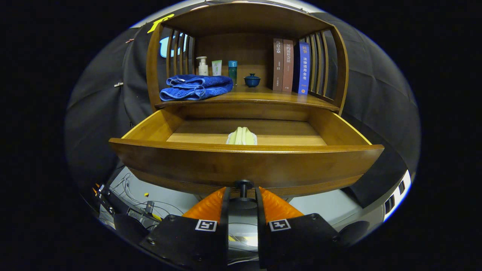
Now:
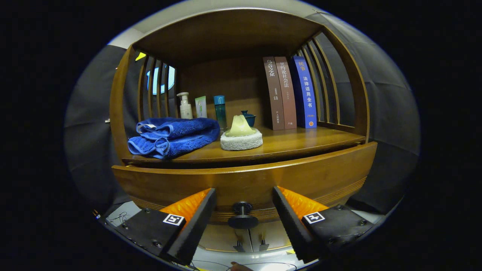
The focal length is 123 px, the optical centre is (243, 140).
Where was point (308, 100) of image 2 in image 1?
[304, 74]
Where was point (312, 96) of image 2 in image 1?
[308, 72]
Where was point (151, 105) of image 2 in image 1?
[176, 65]
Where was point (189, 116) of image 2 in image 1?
[206, 74]
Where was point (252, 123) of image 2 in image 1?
[257, 83]
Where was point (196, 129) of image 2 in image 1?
[218, 82]
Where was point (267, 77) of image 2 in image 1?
[274, 53]
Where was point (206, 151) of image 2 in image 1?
[226, 96]
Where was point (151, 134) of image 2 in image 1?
[183, 85]
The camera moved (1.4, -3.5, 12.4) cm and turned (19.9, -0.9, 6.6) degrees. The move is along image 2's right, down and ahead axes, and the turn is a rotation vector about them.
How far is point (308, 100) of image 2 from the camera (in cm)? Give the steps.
Match in image 1: (304, 74)
Lens distortion: too large to triangulate
Estimated depth ≈ 30.2 cm
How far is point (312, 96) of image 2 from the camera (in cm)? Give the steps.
Match in image 1: (308, 72)
Lens distortion: too large to triangulate
Estimated depth ≈ 29.8 cm
